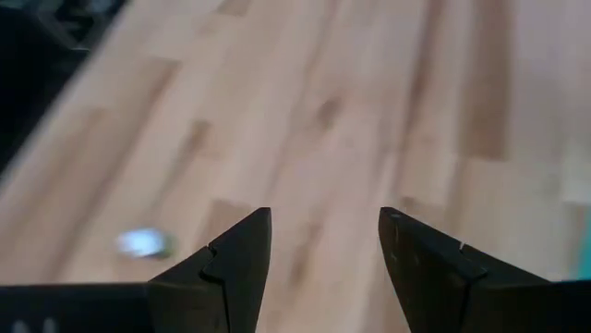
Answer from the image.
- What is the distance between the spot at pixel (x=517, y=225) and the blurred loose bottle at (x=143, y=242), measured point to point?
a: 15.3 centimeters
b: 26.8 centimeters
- b
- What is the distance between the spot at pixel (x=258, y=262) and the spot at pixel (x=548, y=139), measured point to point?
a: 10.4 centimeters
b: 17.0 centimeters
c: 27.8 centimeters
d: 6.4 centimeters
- c
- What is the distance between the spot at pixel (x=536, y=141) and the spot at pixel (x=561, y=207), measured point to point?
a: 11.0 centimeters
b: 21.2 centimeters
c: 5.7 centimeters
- c
